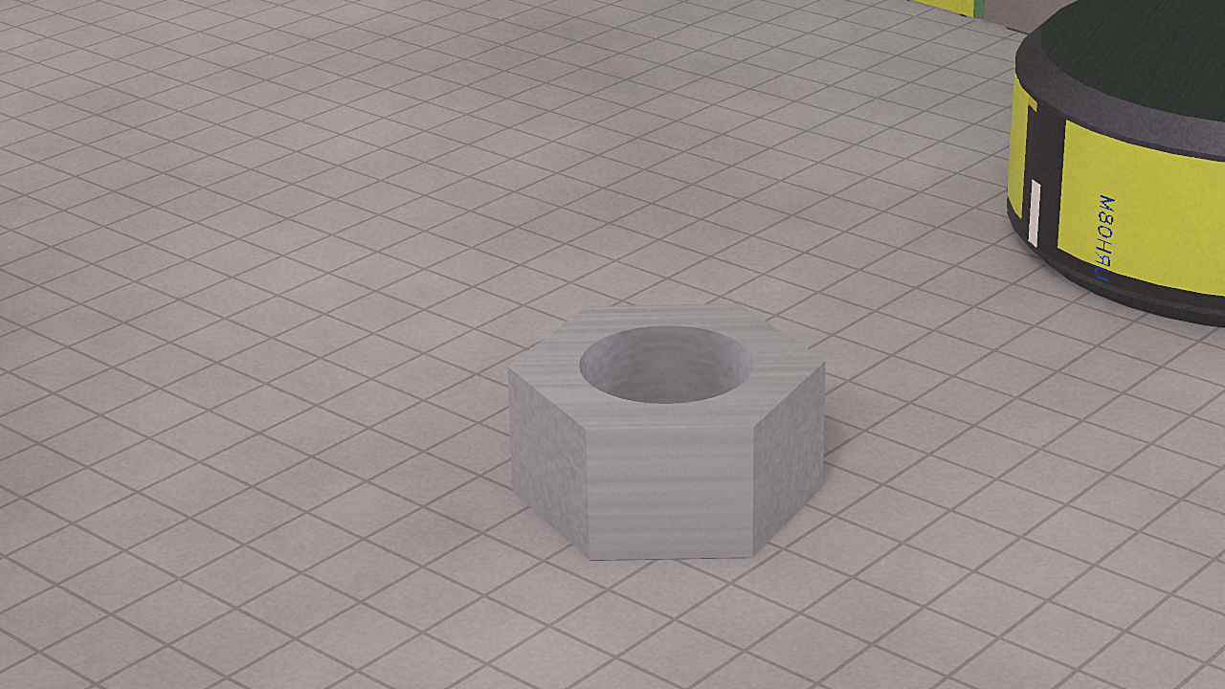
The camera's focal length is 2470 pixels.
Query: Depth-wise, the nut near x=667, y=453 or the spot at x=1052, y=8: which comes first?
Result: For the nut near x=667, y=453 versus the spot at x=1052, y=8, closer to the camera is the nut near x=667, y=453.
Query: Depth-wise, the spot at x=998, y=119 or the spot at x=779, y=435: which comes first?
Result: For the spot at x=998, y=119 versus the spot at x=779, y=435, closer to the camera is the spot at x=779, y=435.
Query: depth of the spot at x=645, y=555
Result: Measured from the camera, the spot at x=645, y=555 is 33.6cm away.
